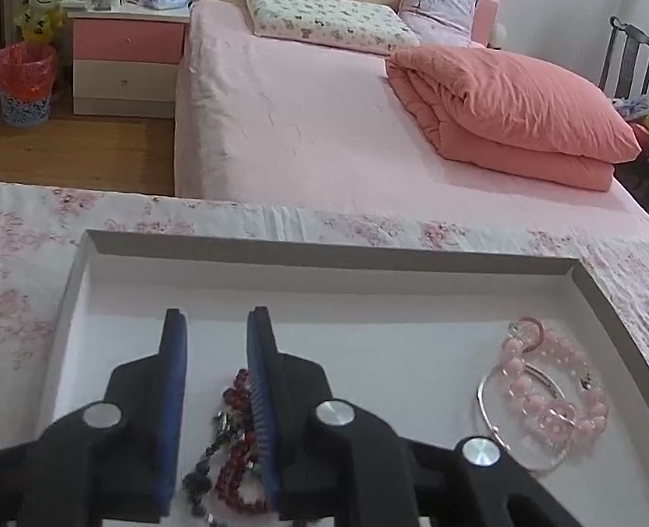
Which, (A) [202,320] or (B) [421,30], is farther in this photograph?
(B) [421,30]

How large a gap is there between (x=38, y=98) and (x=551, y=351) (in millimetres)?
1838

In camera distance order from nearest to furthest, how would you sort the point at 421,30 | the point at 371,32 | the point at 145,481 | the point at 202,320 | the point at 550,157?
the point at 145,481 < the point at 202,320 < the point at 550,157 < the point at 371,32 < the point at 421,30

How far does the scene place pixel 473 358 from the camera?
0.870ft

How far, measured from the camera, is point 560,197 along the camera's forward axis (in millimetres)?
1215

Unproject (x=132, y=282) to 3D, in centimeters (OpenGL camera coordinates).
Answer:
(-9.5, -1.1, -22.6)

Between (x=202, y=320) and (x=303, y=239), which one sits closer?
(x=202, y=320)

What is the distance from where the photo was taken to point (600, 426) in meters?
0.248

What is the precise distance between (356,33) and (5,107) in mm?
1379

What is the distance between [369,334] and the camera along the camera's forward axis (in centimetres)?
25.8

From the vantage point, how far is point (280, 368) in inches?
3.69

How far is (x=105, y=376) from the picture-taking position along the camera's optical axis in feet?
0.633

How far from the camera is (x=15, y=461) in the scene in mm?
61

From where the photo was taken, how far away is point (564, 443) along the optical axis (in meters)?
0.234

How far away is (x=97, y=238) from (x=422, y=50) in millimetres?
1309

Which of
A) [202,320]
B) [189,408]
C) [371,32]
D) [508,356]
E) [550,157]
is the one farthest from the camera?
[371,32]

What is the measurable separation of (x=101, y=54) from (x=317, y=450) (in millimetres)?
1873

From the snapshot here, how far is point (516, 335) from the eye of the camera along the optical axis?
27.6cm

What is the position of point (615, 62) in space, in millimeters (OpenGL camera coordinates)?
(1649, 980, -2082)

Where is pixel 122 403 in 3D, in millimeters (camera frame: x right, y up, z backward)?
(-34, -26, -77)

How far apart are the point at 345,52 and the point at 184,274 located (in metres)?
1.573

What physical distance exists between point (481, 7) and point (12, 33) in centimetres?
221.4

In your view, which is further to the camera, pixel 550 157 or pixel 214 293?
pixel 550 157
